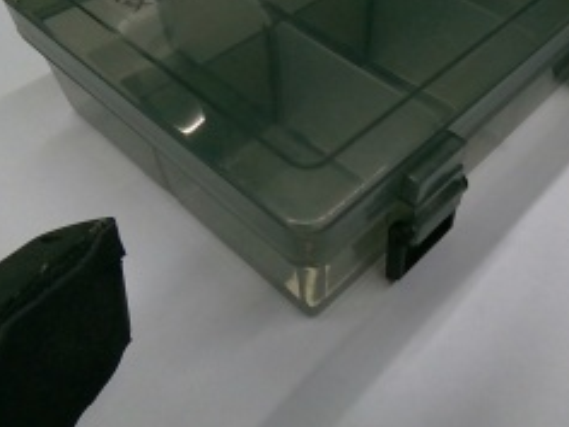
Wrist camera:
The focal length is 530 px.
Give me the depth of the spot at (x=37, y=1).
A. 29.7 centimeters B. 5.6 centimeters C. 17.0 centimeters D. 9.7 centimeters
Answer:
C
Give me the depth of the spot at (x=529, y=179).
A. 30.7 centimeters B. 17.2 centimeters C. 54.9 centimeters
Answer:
B
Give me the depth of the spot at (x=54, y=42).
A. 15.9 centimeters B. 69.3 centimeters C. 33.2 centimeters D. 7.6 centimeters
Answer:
A
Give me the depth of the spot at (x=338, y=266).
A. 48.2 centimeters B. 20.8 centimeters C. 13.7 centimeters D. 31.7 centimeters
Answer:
C
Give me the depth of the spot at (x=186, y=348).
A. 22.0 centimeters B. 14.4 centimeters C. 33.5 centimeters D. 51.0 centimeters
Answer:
B
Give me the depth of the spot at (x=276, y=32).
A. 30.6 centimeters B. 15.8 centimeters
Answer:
B
